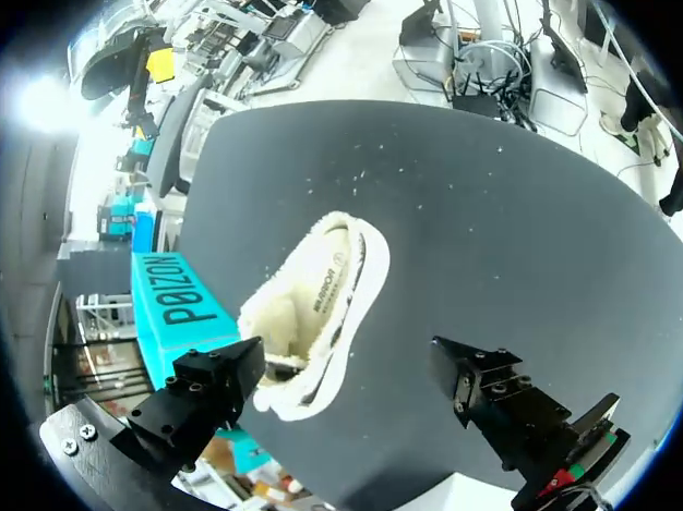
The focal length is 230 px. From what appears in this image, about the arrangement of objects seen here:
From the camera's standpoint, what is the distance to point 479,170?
0.176 metres

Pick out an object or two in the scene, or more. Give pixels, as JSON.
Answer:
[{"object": "shoe", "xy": [319, 309]}]

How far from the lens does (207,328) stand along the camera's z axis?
31.9 cm

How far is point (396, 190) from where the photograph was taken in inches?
8.70

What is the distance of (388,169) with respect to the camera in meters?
0.226

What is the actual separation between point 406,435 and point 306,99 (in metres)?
1.734

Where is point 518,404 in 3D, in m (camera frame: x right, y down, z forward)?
(0.052, 0.043, 0.041)

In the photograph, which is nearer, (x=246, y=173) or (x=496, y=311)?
(x=496, y=311)

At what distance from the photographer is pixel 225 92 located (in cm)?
209.3

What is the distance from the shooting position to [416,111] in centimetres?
20.9

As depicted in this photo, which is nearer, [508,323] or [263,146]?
[508,323]

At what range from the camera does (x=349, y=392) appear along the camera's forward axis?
0.244m

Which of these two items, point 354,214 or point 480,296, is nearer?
point 480,296

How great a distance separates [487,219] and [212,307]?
0.445m

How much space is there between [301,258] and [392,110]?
0.641ft

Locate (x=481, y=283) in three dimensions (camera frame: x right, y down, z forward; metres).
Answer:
(0.123, 0.024, 0.175)

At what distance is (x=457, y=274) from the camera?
0.187m

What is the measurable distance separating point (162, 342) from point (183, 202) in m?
1.239
